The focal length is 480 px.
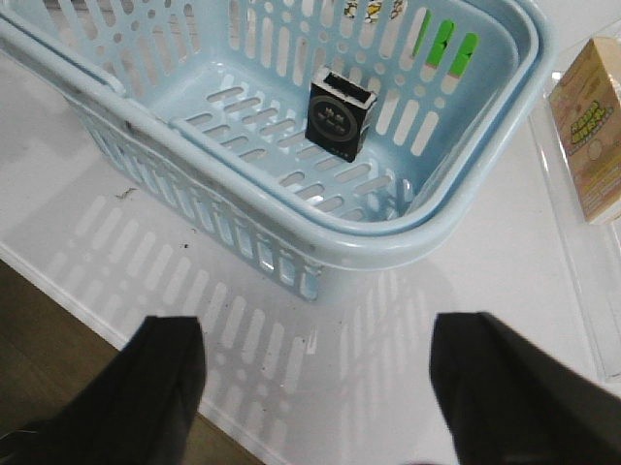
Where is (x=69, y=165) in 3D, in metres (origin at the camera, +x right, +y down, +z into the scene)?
(-0.213, -0.050, 0.432)

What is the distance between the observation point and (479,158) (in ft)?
0.788

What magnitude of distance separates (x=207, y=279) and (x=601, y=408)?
0.344 metres

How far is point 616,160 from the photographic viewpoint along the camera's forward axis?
405mm

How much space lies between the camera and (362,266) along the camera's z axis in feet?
0.722

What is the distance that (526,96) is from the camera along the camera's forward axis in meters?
0.263

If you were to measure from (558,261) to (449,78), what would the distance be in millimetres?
193

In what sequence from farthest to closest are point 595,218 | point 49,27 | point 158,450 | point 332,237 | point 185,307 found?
point 595,218
point 185,307
point 49,27
point 332,237
point 158,450

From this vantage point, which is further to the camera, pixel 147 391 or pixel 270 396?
pixel 270 396

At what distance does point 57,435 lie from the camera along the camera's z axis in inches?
2.95

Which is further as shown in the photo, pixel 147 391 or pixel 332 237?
pixel 332 237

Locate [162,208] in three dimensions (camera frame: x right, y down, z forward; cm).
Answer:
(-12.6, -1.1, 41.8)

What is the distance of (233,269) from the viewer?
1.305 ft

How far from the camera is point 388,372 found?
1.212ft

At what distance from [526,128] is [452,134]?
166 mm

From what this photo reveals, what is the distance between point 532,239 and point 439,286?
104mm

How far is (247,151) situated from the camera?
44.7 centimetres

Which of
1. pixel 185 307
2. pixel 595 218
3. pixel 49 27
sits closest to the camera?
pixel 49 27

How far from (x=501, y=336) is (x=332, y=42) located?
0.353 metres

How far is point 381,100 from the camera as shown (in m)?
0.415

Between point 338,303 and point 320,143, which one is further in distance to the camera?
point 320,143

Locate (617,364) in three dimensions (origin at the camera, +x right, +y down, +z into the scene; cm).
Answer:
(25.0, 11.6, 38.7)

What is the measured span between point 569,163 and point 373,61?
228mm
